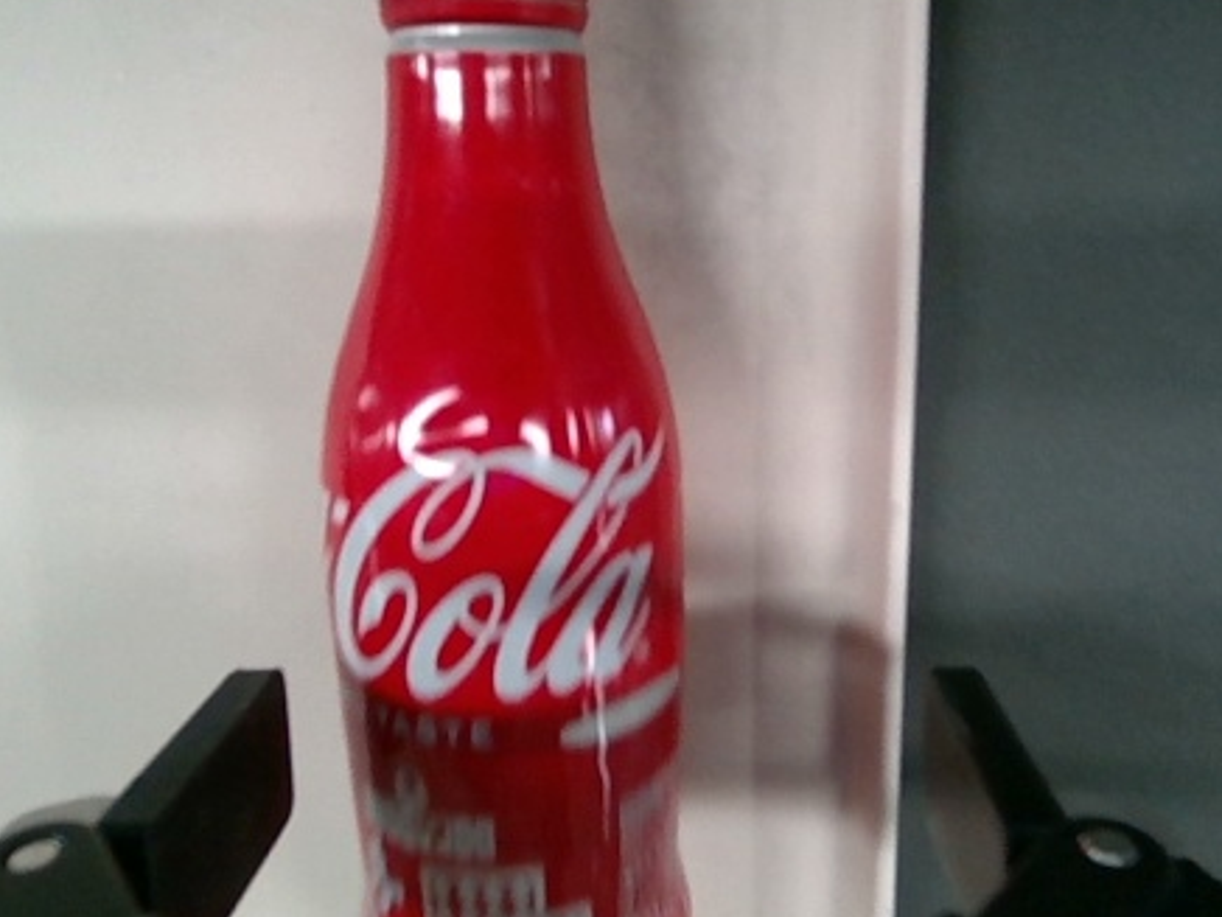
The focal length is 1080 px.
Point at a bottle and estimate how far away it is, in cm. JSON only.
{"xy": [497, 489], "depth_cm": 13.7}
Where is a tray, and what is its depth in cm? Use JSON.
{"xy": [37, 65], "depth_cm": 19.3}
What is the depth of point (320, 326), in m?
0.194
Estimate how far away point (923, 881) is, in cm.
20.0
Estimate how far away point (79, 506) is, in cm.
20.3
